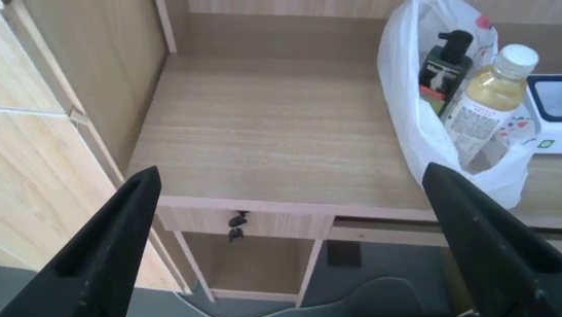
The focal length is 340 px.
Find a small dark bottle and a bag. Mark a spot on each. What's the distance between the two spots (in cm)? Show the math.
Small dark bottle: pixel (447, 65), depth ≈ 49.4 cm
Bag: pixel (401, 49), depth ≈ 47.5 cm
Difference across the image ≈ 7.8 cm
Depth difference = 49.4 - 47.5 = 1.9 cm
Straight-line distance = √(difference across the image² + depth difference²) = √(7.8² + 1.9²) = 8.0 cm
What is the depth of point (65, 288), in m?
0.078
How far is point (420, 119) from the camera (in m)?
0.405
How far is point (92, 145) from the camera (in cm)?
48.0
